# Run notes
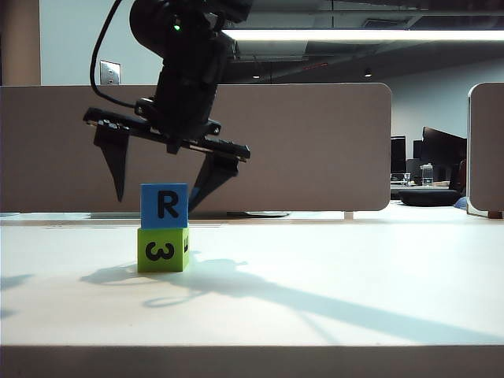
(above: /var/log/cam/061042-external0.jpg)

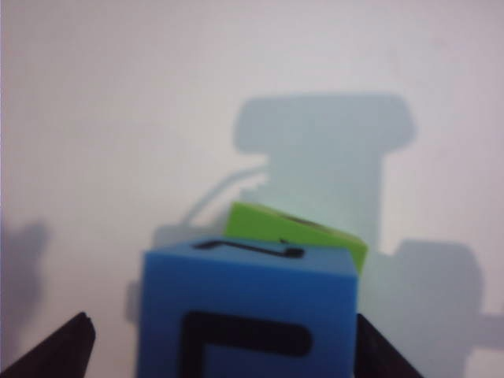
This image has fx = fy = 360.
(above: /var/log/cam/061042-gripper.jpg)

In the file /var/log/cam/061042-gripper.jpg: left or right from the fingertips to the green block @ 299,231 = right
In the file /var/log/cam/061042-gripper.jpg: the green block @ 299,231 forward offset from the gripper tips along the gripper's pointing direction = 4.3 cm
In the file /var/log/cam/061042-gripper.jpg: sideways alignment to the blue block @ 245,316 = right 0.7 cm
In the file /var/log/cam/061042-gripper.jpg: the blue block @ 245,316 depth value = 8.2 cm
